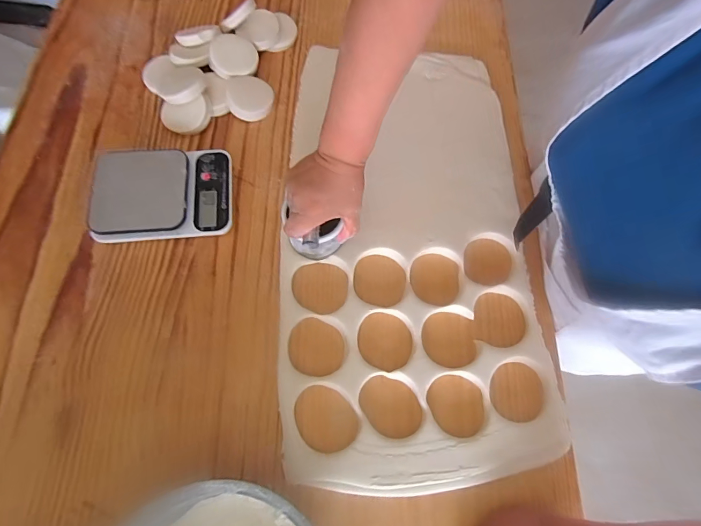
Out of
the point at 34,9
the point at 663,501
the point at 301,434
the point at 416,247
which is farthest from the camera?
the point at 34,9

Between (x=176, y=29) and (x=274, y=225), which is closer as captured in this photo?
(x=274, y=225)

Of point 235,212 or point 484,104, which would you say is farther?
point 484,104

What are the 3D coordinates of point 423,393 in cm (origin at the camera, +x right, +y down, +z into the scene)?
(8.8, 15.8, 46.1)

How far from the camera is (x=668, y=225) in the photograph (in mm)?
198

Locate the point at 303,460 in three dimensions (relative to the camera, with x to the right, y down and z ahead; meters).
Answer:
(-0.054, 0.226, 0.435)

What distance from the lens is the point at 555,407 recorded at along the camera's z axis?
18.39 inches

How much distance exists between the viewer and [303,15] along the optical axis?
0.686m

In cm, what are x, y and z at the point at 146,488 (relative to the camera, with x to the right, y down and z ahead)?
(-22.1, 24.3, 41.0)

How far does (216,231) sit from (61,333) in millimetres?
224

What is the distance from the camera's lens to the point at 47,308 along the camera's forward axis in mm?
484

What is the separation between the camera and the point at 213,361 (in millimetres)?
472

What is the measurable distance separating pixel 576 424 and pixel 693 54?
138.5 centimetres

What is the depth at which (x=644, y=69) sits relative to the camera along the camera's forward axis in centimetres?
18.9

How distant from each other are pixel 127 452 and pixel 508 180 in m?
0.611

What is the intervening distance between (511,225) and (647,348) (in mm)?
334

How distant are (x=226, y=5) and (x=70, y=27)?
0.843 feet

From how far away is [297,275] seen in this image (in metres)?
0.515

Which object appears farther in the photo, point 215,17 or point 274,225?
point 215,17

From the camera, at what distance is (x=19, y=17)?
1370 millimetres

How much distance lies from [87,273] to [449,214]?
1.632 ft

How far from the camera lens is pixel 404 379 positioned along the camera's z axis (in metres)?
0.467

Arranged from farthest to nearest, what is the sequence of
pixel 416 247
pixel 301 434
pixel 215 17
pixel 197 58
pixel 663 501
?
pixel 663 501, pixel 215 17, pixel 197 58, pixel 416 247, pixel 301 434
